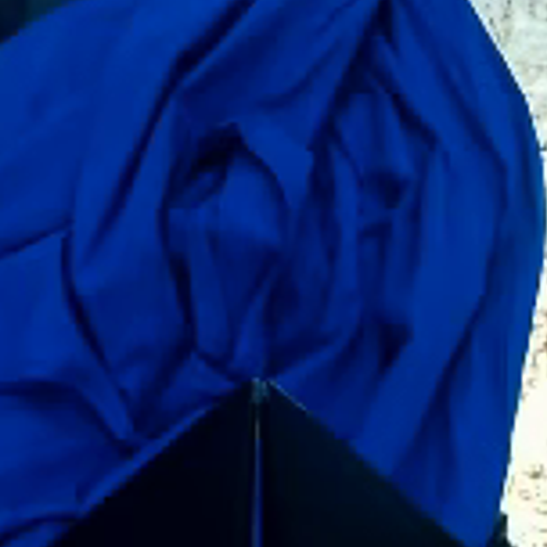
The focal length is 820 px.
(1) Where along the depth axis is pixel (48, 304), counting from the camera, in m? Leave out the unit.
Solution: 0.501
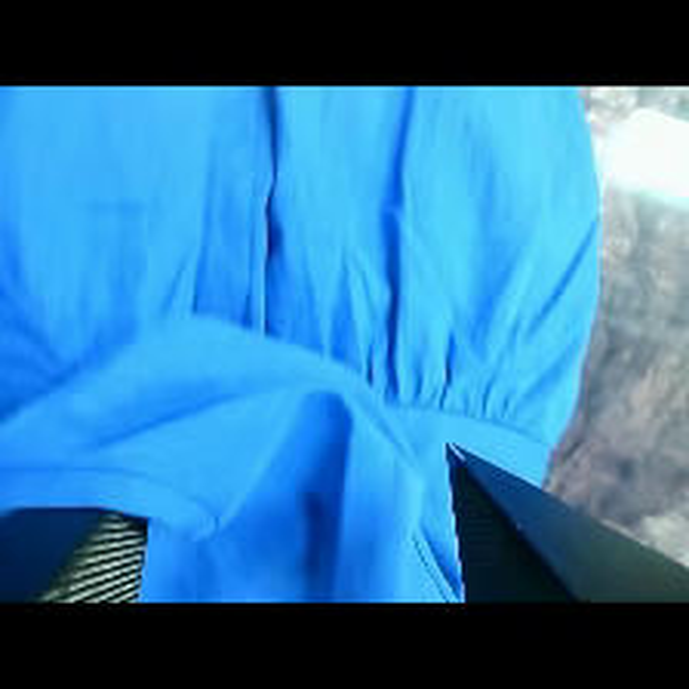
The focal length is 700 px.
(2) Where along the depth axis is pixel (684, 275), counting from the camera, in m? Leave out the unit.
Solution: 0.300
